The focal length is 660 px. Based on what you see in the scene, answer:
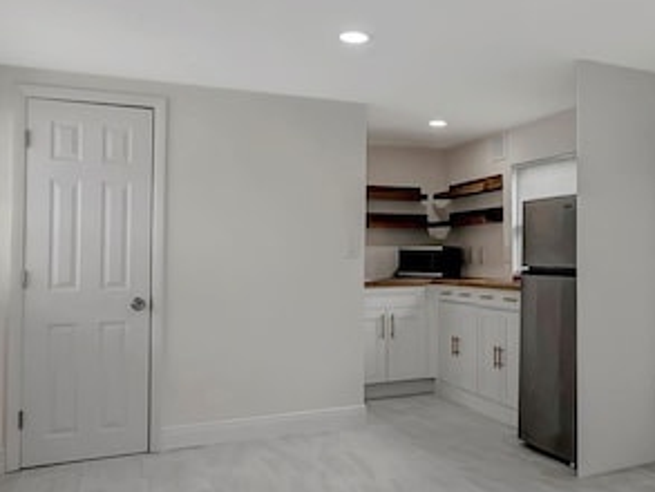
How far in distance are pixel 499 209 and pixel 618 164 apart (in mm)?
2130

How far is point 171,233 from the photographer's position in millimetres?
4404

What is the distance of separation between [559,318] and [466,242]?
2.65 metres

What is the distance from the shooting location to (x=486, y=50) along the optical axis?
3.38 meters

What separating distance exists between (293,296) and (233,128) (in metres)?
1.17

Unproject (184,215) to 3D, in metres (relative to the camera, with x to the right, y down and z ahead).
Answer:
(-0.85, -0.19, 4.43)

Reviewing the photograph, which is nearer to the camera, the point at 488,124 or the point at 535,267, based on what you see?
the point at 535,267

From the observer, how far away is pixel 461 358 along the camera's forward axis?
17.1 ft

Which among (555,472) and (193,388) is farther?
(193,388)

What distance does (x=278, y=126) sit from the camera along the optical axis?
15.1ft

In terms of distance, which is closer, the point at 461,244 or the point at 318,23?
the point at 318,23

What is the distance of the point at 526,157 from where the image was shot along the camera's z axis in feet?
17.0

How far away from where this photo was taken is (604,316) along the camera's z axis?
3473 mm

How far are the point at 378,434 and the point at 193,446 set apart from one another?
46.0 inches

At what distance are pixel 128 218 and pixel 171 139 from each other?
1.79ft

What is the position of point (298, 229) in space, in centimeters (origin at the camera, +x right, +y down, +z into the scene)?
(-16, -11, 464)

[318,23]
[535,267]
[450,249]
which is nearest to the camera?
[318,23]

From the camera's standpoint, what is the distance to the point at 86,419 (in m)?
4.28

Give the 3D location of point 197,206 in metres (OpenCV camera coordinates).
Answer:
(-0.77, -0.24, 4.45)

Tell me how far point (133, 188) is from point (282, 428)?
5.91 ft

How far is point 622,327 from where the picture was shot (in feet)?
11.5

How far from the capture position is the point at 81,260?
4.28 m

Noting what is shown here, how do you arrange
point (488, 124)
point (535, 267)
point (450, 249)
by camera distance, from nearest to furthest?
point (535, 267), point (488, 124), point (450, 249)
